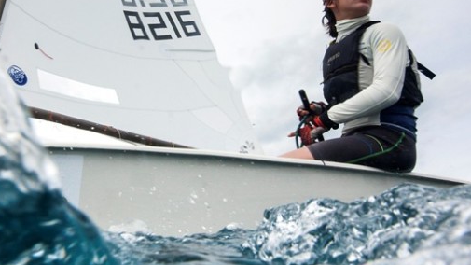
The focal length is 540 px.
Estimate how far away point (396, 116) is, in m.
2.276
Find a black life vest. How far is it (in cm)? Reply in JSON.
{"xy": [350, 73], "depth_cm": 234.6}
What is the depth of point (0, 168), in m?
0.800
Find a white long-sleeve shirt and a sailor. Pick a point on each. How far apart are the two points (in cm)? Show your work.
White long-sleeve shirt: pixel (374, 75), depth ≈ 224.9 cm
Sailor: pixel (363, 82), depth ≈ 233.0 cm
Difference across the image ≈ 4.1 cm
Depth difference = 233.0 − 224.9 = 8.1 cm
Straight-line distance = √(difference across the image² + depth difference²) = √(4.1² + 8.1²) = 9.1 cm
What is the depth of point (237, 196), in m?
1.840
